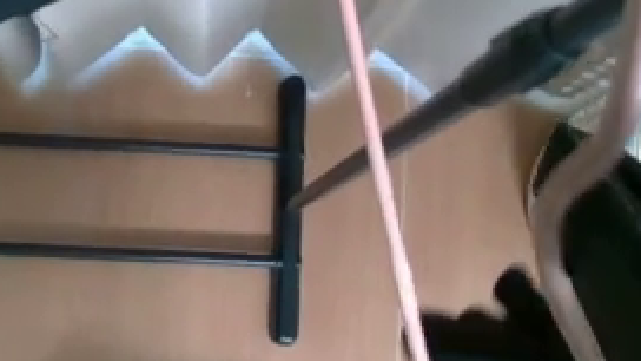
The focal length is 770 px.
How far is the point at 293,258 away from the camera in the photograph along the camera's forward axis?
1.151 m

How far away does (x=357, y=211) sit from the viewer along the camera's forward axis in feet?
3.975

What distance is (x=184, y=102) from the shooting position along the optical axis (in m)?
1.179

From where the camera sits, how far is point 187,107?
1.179m

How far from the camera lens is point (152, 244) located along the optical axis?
1.136 m

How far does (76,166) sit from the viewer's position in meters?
1.129

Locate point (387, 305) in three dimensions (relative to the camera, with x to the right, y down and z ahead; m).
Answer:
(0.097, 0.190, 1.200)

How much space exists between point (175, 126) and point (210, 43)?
19.9 centimetres

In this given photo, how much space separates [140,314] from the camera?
44.05 inches

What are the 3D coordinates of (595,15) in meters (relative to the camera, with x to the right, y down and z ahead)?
(0.110, -0.068, 0.336)

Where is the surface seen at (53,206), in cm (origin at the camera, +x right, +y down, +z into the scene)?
(-40.0, 3.9, 111.3)

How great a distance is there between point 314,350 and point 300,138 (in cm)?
32.0

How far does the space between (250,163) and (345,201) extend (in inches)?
6.15

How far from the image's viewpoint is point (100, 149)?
113.5cm

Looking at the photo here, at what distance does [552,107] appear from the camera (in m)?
1.302

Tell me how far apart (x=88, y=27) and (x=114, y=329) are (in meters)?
0.440

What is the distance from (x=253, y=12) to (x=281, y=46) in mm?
118
